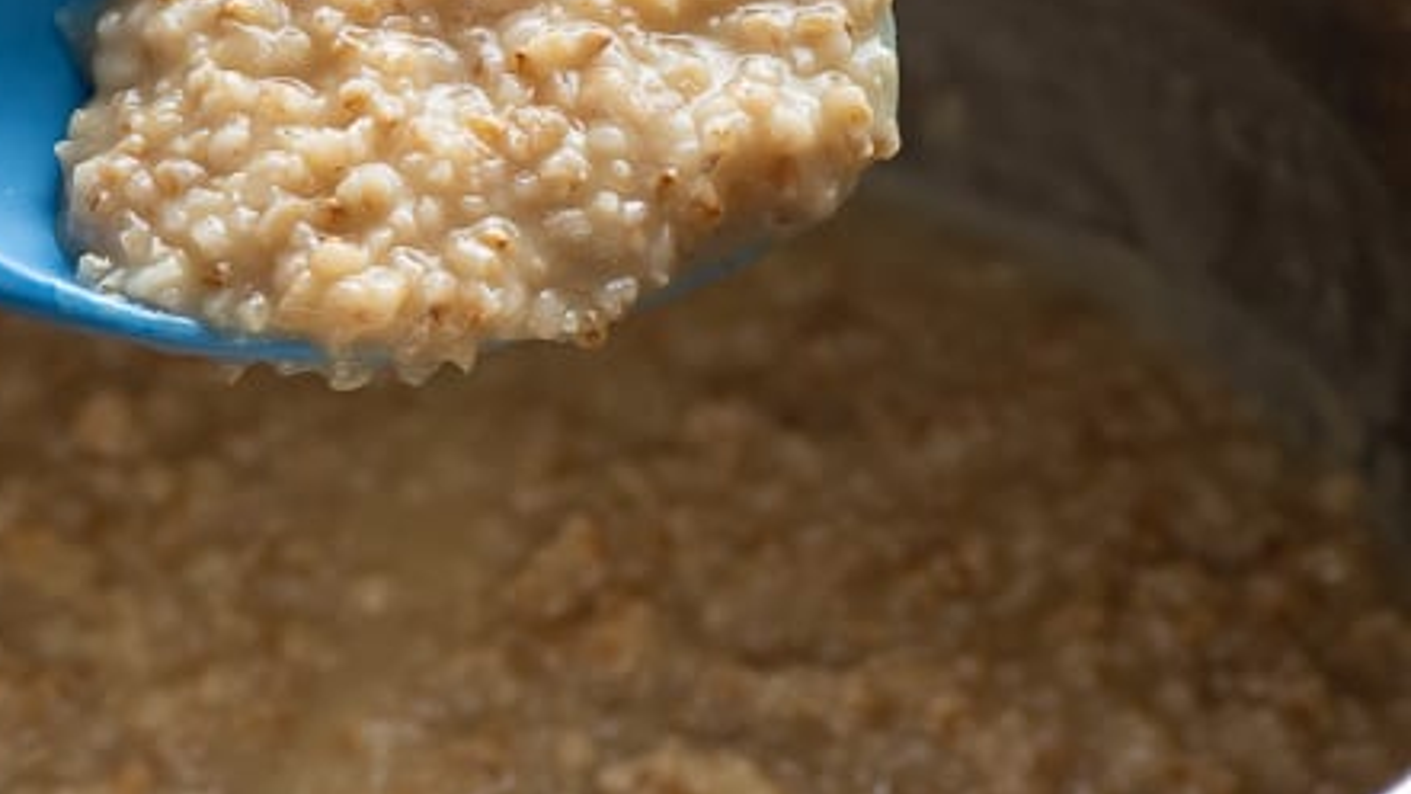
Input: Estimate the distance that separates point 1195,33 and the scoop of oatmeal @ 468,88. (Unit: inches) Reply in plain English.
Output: It's about 4.9 inches.
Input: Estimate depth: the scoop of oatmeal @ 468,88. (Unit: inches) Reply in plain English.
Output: The scoop of oatmeal @ 468,88 sits about 20.8 inches away.
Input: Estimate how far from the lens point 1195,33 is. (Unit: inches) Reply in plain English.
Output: That's 24.4 inches.
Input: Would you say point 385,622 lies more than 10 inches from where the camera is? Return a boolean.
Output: true
